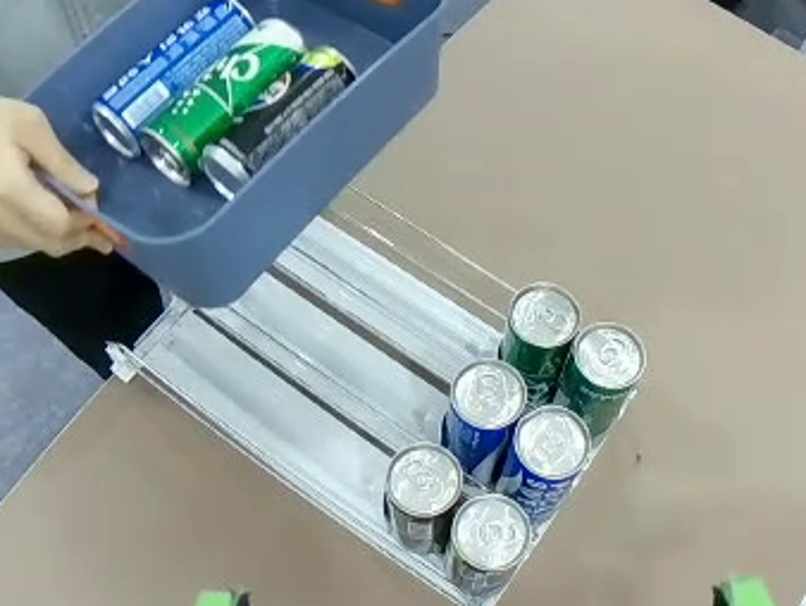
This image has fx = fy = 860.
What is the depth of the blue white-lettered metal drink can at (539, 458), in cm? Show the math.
Real size ≈ 5.1 cm
Endpoints: (510, 440), (575, 481)
Size in pixels = sqrt((575 - 510)^2 + (481 - 440)^2) = 77 px
Depth = focal length * real size / size in pixels = 860 * 5.1 / 77 = 57.0 cm
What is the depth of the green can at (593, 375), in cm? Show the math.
Real size ≈ 4.9 cm
Endpoints: (569, 363), (631, 394)
Size in pixels = sqrt((631 - 569)^2 + (394 - 363)^2) = 69 px
Depth = focal length * real size / size in pixels = 860 * 4.9 / 69 = 61.1 cm
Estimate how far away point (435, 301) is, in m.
0.760
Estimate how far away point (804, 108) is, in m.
0.926
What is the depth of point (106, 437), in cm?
68.0
